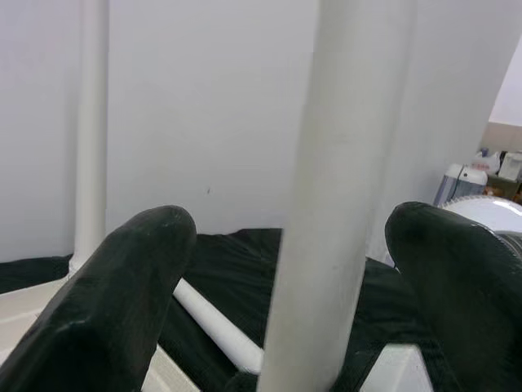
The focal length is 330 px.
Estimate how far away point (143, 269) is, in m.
0.068
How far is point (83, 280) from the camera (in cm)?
6.0
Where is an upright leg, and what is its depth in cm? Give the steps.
Position in the image: (326, 211)
Opposite edges: (293, 188), (377, 202)
Span in pixels = sqrt((377 - 293)**2 + (202 - 188)**2) = 85 px
True span ~ 2.2 cm
Distance = focal length * true span / span in pixels = 330 * 2.2 / 85 = 8.5 cm
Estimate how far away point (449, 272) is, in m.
0.074
